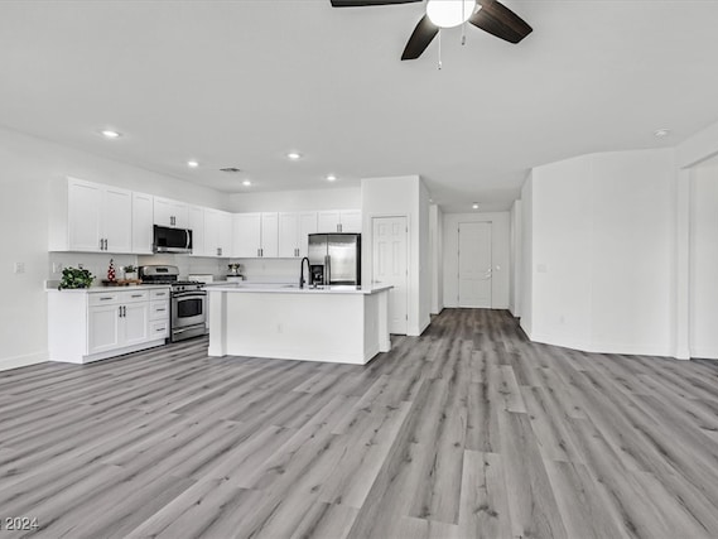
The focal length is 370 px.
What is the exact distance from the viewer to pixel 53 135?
14.9 ft

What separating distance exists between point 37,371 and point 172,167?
3222mm

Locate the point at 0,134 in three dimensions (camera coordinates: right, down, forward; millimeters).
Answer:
(-3993, -1507, 4304)

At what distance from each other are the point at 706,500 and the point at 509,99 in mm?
3096

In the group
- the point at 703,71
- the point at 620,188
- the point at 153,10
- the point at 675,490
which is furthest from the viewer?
the point at 620,188

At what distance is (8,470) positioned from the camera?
216cm

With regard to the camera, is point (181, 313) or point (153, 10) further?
point (181, 313)

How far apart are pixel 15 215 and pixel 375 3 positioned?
15.9 feet

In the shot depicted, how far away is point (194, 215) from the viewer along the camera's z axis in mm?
6654

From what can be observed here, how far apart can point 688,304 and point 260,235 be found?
685 centimetres

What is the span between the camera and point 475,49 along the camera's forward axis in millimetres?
2576

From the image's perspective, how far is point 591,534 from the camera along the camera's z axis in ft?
5.14

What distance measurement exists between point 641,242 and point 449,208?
5.40m

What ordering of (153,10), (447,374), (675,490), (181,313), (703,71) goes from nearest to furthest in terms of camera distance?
(675,490), (153,10), (703,71), (447,374), (181,313)

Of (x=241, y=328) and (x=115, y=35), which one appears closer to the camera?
(x=115, y=35)

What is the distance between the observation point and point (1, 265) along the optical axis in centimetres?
431

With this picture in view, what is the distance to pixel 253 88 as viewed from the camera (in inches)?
127

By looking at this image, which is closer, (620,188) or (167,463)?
(167,463)

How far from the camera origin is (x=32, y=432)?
2.66 m

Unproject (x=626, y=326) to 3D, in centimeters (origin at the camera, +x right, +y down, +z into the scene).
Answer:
(353, 75, 481)

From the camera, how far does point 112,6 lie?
7.30 ft

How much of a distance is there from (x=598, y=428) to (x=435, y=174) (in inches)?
177

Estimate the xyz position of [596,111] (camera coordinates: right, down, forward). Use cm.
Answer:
(230, -153, 354)
